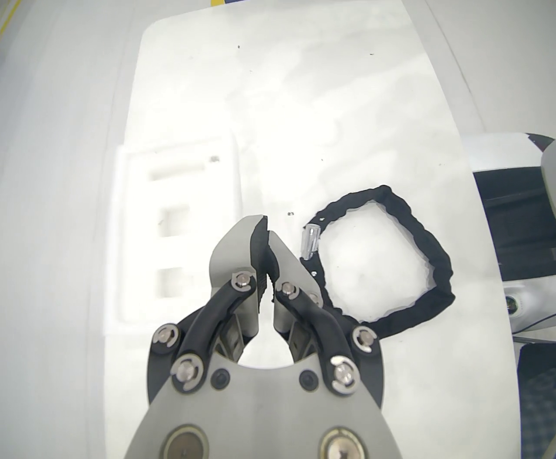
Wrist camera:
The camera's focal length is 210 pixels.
The distance separating the cylinder located at (311, 241) and the spot at (195, 187) is roughly 7.6 inches.
From the lens, the cylinder located at (311, 241) is about 10.8 inches away.
The photo places the spot at (309, 167) at a depth of 13.3 inches.
The distance between the lens and the spot at (405, 320) is 10.1 inches.
Measured from the camera, the spot at (278, 214) is 12.8 inches away.
